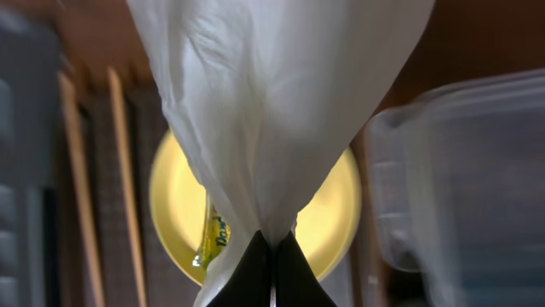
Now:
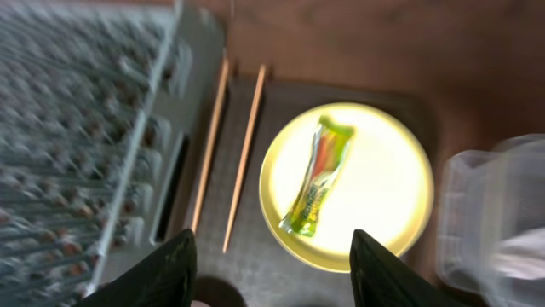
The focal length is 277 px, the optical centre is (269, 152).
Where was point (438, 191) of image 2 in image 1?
[364, 164]
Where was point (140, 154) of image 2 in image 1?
out of view
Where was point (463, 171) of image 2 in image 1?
[385, 134]
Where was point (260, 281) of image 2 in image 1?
out of view
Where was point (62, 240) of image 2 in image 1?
out of view
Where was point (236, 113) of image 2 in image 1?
[104, 138]
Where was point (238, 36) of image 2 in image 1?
[75, 35]
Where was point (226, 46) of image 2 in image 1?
[64, 53]
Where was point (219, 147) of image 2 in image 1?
[97, 186]
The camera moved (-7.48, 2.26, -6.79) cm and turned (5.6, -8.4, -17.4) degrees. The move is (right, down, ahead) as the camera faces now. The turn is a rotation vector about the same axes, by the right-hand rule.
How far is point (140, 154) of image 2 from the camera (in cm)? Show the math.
Same point in image 1: out of view, so can't triangulate
Depth ~ 31.2 cm
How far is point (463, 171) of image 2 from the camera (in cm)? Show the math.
Same point in image 1: (385, 134)
Lens distortion: small
Without the rotation = (385, 134) rotated by (-5.6, 8.4, 17.4) degrees = (432, 205)
Parallax in y = 205 - 171 = 34 px
Pixels from centre = 205 - 152 = 53 px
Depth = (focal length * move down - pixels from centre * move ahead) / parallax = (277 * 2.26 - 53 * (-6.79)) / 34 = (626.02 - (-359.87)) / 34 = 985.89 / 34 = 29.0 cm
